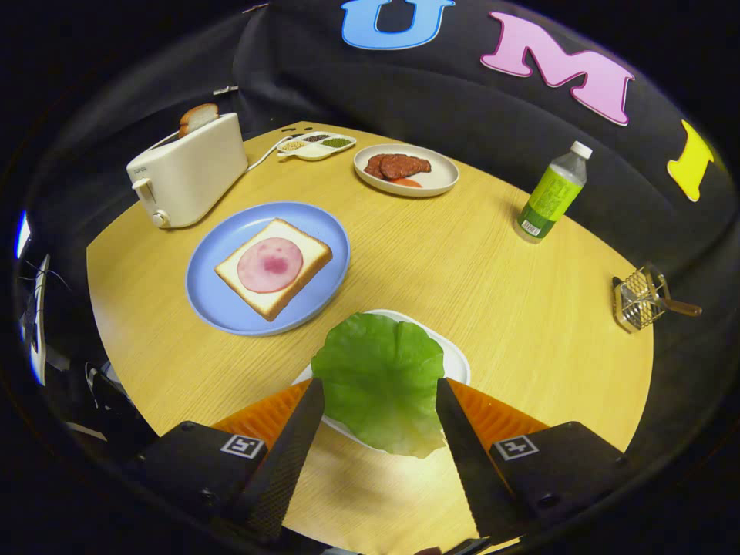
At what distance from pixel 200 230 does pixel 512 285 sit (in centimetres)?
48.8

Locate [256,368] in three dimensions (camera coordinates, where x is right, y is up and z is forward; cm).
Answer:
(-11.9, -10.5, 22.6)

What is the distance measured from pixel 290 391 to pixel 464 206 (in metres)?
0.412

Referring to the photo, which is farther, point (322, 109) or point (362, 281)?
point (322, 109)

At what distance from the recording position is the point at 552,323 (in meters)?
0.260

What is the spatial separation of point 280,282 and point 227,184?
29.9 cm

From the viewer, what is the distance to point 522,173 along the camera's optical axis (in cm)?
47.5

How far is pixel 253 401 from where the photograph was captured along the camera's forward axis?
0.665ft

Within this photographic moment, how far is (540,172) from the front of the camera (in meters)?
0.441

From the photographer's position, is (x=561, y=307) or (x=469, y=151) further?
(x=469, y=151)

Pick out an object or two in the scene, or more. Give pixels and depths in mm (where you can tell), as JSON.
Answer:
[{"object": "white plate", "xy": [443, 178], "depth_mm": 439}, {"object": "white toaster", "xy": [189, 171]}, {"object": "white tray", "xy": [455, 364], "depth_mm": 222}, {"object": "green lettuce leaf", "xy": [379, 381]}, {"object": "wire basket", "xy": [639, 297]}, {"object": "green-labelled bottle", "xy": [552, 194], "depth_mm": 273}]

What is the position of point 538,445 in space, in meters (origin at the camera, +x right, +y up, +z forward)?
(0.058, -0.067, 0.053)

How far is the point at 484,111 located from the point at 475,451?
2.143 ft

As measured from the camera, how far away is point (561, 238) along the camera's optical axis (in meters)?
0.371

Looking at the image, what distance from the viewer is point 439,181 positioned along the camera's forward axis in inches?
17.08

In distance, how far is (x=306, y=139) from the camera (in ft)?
1.771

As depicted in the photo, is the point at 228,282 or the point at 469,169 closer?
the point at 228,282

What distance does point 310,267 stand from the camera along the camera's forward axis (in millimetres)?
271
